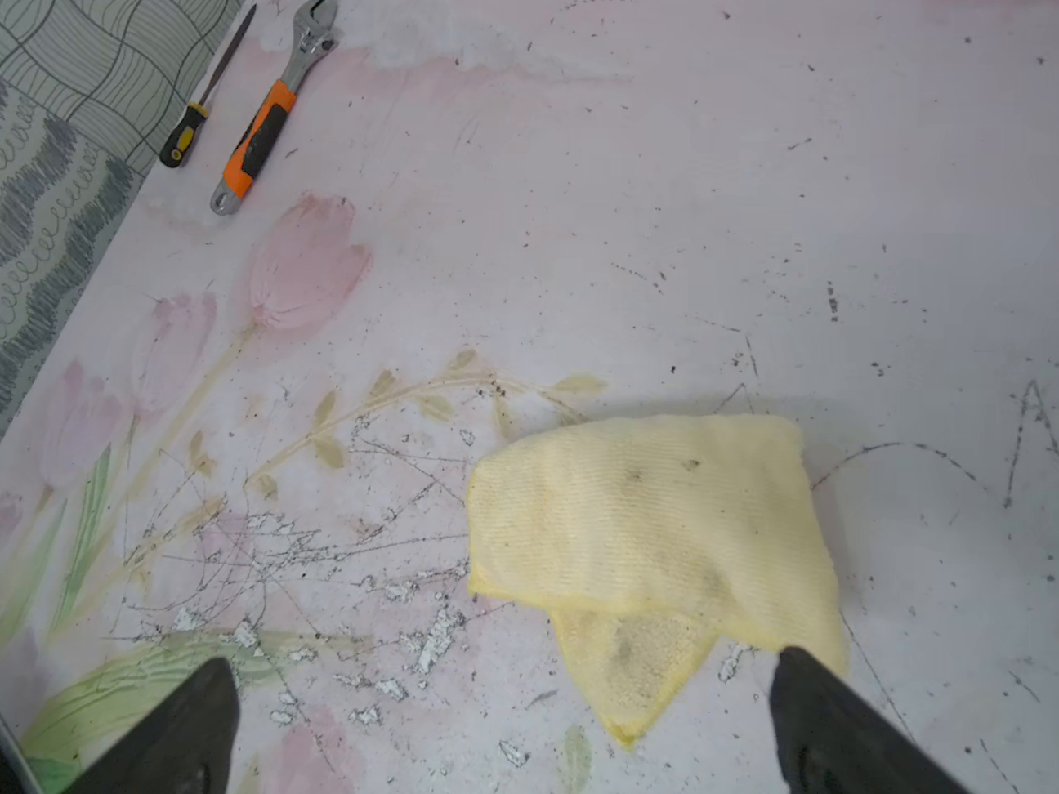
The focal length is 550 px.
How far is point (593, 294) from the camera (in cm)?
30.8
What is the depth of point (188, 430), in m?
0.404
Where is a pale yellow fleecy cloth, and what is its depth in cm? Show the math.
Location: (643, 528)
Edges: (524, 603), (818, 532)
Span in the image = √((818 − 524)² + (603 − 532)²) = 302 px
Actual span ≈ 12.3 cm
Distance from the camera = focal length × actual span / span in the image = 550 × 12.3 / 302 = 22.4 cm
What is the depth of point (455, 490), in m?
0.306
